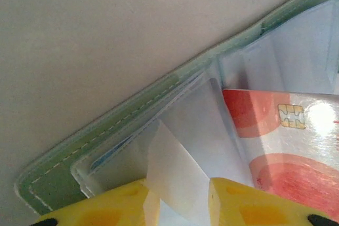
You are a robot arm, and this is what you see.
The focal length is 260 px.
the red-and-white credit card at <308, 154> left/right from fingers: Right: 4.9 centimeters
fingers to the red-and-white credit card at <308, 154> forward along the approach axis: 1.0 centimeters
